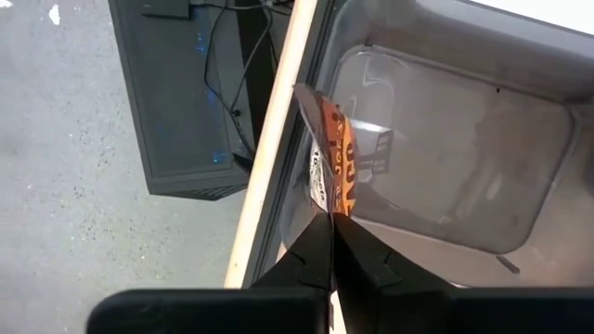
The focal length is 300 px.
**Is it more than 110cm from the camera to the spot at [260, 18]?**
no

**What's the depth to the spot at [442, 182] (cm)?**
roughly 21.8cm

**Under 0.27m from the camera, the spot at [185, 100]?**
no

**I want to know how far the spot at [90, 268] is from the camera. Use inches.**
roughly 46.8in

